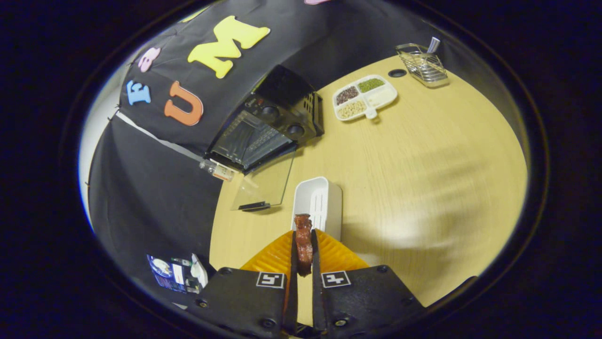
From where this photo was taken, how far away is the oven at (273, 122)?
approximately 296 mm
Determine whether pixel (200, 193) is positioned at a distance of less than 1200 mm from the camera.
yes
i need the depth for the table at (423, 188)
approximately 154 mm
How far off is the white bin at (320, 202) from whoever took this picture?
approximately 261 mm
How distant is the oven at (273, 122) from the table at (423, 188)?
approximately 301 mm
What's the z-distance of pixel (348, 170) from the camera?
approximately 265 mm
